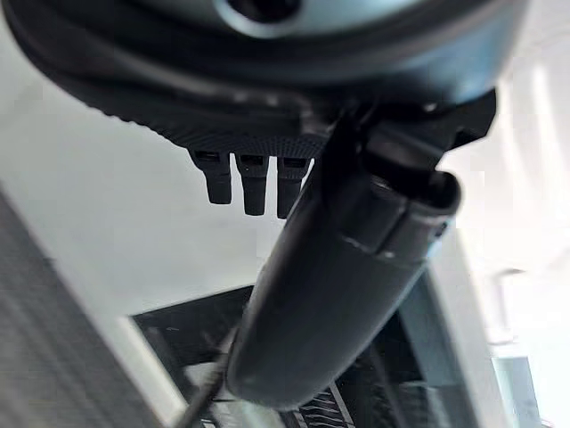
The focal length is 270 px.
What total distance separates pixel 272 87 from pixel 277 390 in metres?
0.087

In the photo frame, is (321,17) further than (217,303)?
No

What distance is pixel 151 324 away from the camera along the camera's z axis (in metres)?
0.598

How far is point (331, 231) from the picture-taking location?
0.060 meters

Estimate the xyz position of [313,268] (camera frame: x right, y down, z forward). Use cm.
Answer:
(0.4, 1.1, 6.5)

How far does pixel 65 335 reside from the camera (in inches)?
23.93

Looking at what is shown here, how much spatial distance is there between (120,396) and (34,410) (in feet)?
0.599

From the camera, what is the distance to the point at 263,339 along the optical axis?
7.8 cm

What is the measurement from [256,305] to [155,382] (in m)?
0.806

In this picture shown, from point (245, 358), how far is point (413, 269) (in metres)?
0.059

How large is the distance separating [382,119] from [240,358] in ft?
0.265

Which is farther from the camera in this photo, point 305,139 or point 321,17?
point 305,139

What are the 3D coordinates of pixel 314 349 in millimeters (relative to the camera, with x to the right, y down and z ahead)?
(5, 35, 75)

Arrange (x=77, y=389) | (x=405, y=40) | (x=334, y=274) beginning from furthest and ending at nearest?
(x=77, y=389), (x=334, y=274), (x=405, y=40)

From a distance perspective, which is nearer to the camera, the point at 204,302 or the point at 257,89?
the point at 257,89

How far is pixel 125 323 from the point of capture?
630mm

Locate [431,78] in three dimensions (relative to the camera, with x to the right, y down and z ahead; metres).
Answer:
(0.023, -0.025, 0.047)

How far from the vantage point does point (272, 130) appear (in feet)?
0.200

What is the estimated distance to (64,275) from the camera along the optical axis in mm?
639

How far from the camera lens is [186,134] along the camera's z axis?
0.226 ft

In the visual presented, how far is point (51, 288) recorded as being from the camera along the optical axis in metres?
0.610

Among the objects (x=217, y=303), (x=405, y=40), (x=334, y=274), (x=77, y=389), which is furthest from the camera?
(x=77, y=389)

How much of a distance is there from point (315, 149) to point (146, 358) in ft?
2.559
